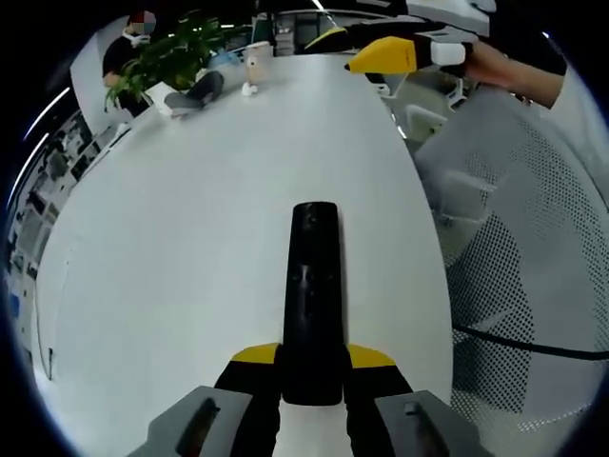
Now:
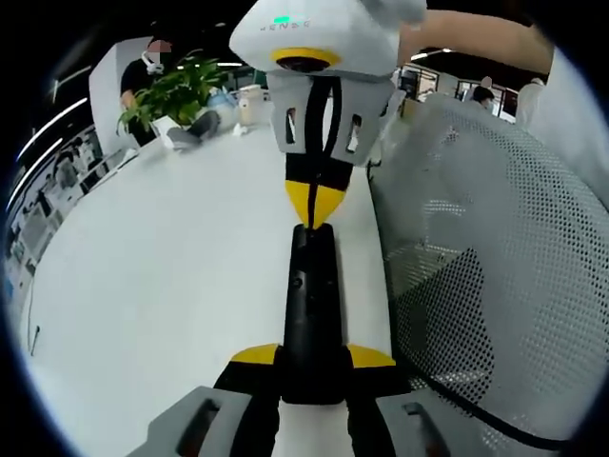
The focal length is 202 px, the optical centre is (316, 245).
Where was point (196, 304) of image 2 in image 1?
[244, 320]
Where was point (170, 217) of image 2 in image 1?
[182, 201]
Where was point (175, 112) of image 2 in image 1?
[171, 77]
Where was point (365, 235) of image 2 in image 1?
[422, 227]
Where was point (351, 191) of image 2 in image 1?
[398, 170]
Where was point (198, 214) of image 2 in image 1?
[218, 196]
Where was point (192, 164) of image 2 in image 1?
[197, 131]
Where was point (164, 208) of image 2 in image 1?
[171, 189]
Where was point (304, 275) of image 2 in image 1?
moved
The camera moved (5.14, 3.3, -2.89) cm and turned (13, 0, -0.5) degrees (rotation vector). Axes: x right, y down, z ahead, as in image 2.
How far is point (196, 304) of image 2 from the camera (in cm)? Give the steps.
In image 1: (244, 320)
Lens distortion: too large to triangulate
Depth by eye ≈ 15.0 cm
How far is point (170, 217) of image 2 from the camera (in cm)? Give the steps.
In image 1: (182, 201)
Lens distortion: too large to triangulate
Depth by eye ≈ 23.5 cm
